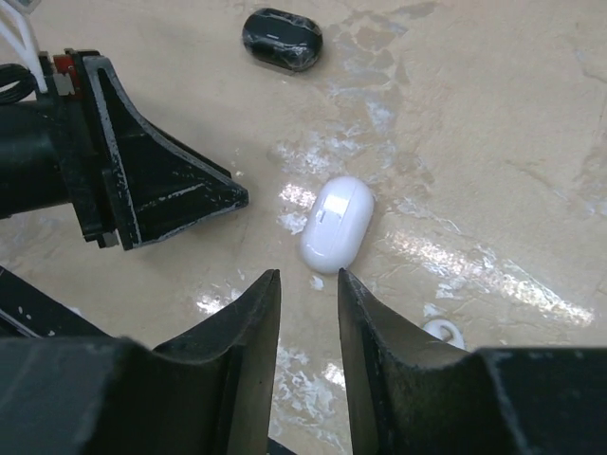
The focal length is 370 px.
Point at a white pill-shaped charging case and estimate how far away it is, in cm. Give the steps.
Position in the image: (342, 210)
Opposite edges: (318, 271), (355, 178)
Span in the image = sqrt((355 - 318)**2 + (271 - 178)**2) = 100 px
True span ~ 6.6 cm
Distance = focal length * true span / span in the image = 370 * 6.6 / 100 = 24.4 cm
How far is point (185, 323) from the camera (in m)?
0.279
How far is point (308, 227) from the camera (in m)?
0.249
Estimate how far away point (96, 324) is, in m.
0.295
